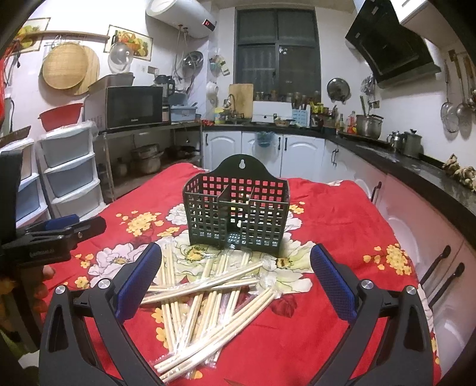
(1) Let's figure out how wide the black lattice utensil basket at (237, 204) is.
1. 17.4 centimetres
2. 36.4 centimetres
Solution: 1. 17.4 centimetres
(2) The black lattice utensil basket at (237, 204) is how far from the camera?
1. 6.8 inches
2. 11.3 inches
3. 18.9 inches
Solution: 2. 11.3 inches
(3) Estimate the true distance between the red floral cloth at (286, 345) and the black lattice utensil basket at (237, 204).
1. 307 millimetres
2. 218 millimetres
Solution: 2. 218 millimetres
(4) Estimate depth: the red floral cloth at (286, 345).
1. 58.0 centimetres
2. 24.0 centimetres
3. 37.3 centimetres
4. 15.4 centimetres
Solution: 4. 15.4 centimetres
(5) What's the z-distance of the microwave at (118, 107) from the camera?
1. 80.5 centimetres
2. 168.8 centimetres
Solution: 1. 80.5 centimetres
